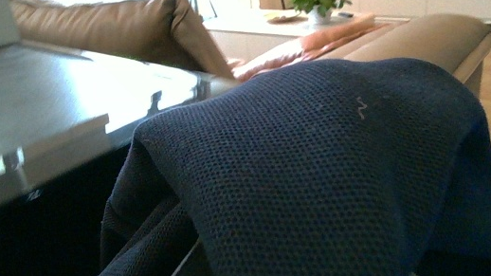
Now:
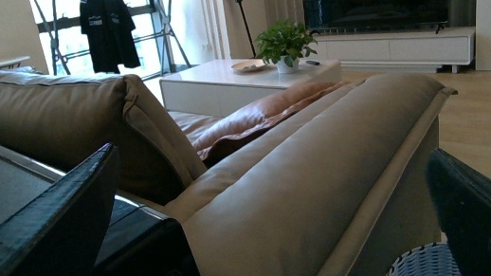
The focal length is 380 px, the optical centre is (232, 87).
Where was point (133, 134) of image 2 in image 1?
[181, 49]
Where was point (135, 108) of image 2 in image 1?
[183, 24]
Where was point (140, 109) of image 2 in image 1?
[188, 26]
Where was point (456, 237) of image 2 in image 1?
on the gripper
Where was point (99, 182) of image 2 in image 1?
on the gripper
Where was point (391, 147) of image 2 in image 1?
hidden
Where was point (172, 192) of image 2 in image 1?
hidden
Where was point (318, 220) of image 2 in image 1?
hidden
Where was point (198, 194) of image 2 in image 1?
hidden
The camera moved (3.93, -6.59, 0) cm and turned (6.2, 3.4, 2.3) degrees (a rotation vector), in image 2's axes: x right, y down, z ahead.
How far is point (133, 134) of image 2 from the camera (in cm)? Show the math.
In image 1: (181, 49)
Lens distortion: small
Without the rotation = (181, 49) rotated by (-6.2, -3.4, -2.3) degrees = (157, 93)
Shift in y = 93 - 134 = -41 px
Pixels from centre = 93 - 87 = 6 px
Depth = (focal length * move down - pixels from centre * move ahead) / shift = (380 * (-6.59) - 6 * 0) / (-41) = (-2504.2 - 0) / (-41) = -2504.2 / (-41) = 61.1 cm
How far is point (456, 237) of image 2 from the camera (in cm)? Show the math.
In image 1: it moves with the camera, so can't triangulate
Estimated depth ≈ 8.6 cm
